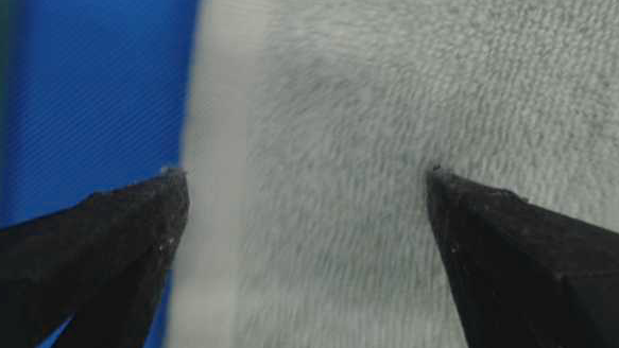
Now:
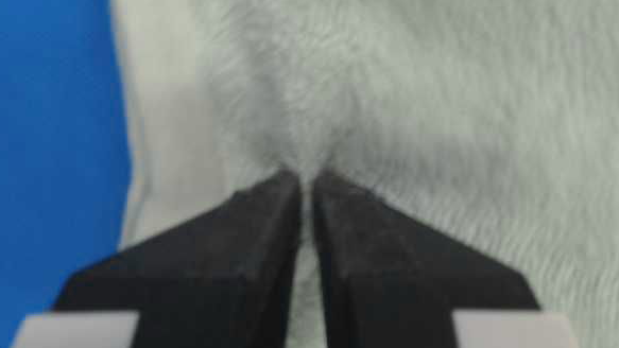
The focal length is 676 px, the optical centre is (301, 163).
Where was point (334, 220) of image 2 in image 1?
on the gripper
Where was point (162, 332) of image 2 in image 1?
on the gripper
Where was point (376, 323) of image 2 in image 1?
on the gripper
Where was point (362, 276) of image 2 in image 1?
on the gripper
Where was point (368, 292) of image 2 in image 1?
on the gripper
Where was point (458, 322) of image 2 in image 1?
moved
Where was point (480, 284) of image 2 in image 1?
on the gripper
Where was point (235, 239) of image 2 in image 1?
on the gripper
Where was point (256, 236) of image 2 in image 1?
on the gripper
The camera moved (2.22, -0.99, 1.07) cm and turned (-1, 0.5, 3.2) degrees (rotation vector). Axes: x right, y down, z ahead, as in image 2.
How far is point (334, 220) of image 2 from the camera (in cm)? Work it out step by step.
Same point in image 1: it moves with the camera, so can't triangulate
Estimated depth ≈ 10.8 cm
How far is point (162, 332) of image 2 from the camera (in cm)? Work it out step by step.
Same point in image 1: it moves with the camera, so can't triangulate
Estimated depth ≈ 7.1 cm
